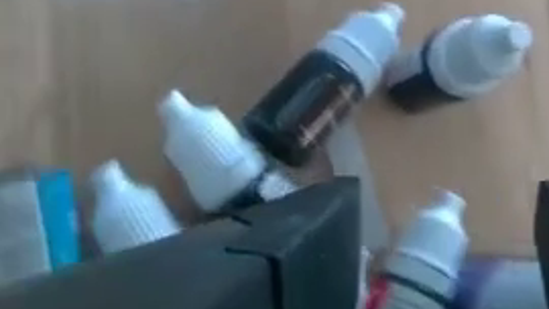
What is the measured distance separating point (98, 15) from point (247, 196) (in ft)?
0.181

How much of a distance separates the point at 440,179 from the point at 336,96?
0.049 metres

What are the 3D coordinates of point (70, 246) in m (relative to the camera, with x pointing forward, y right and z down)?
(0.133, -0.037, 0.017)

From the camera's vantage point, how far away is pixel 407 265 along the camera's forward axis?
14.8 cm

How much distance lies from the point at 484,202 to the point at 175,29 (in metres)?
0.094

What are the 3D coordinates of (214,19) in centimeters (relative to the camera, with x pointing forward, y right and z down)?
(16.3, -1.4, -3.3)

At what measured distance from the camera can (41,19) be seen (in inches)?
6.02

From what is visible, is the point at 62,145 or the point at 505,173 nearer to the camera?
the point at 62,145

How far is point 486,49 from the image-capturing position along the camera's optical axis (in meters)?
0.144

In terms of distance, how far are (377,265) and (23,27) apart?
98mm

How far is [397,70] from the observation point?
170 millimetres

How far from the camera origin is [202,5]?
16.2 cm

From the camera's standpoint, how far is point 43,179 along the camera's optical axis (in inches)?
5.26

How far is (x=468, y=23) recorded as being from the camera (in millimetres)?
150

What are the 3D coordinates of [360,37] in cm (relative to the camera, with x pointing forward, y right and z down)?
(14.8, 2.0, -2.7)

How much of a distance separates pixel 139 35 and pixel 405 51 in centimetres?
6.8

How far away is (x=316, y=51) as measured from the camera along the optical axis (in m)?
0.148

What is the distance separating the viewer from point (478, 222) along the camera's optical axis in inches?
6.98

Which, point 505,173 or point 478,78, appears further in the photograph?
point 505,173

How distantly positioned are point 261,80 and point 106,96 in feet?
0.116
